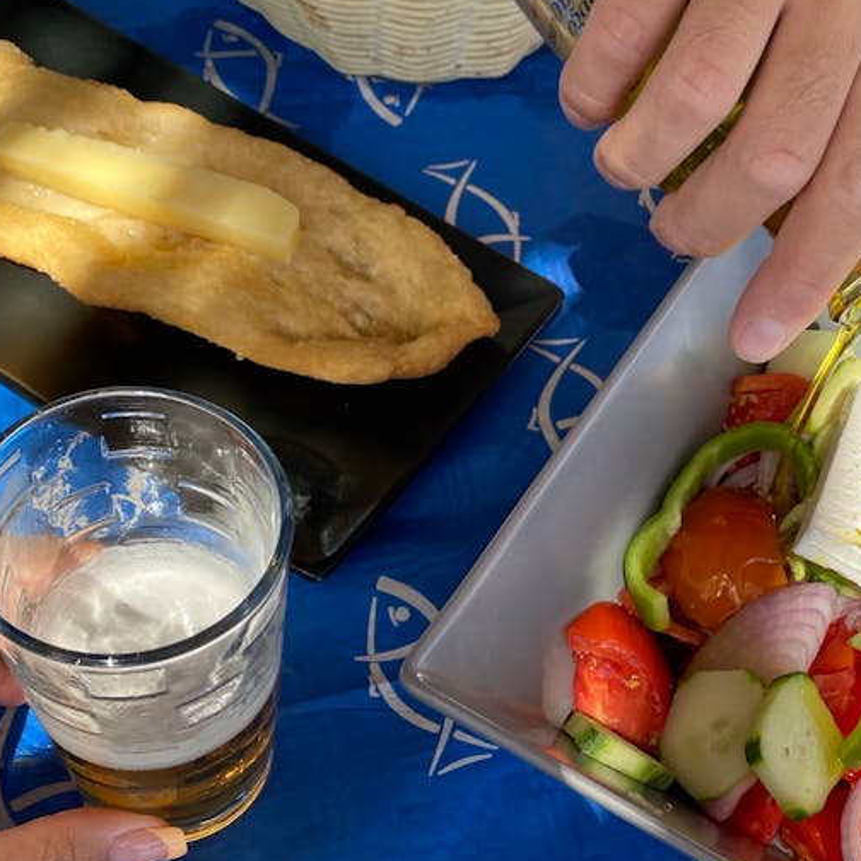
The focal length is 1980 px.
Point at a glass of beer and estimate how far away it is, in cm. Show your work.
Position in the image: (139, 593)
Opposite edges: (81, 395), (204, 836)
Size in pixels = sqrt((204 - 81)**2 + (836 - 395)**2) = 458 px
Actual size ~ 10.7 cm
Distance from the camera = focal length * actual size / size in pixels = 1980 * 10.7 / 458 = 46.3 cm
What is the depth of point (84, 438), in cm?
46.4
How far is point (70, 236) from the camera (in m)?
0.557
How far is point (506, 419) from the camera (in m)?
0.576
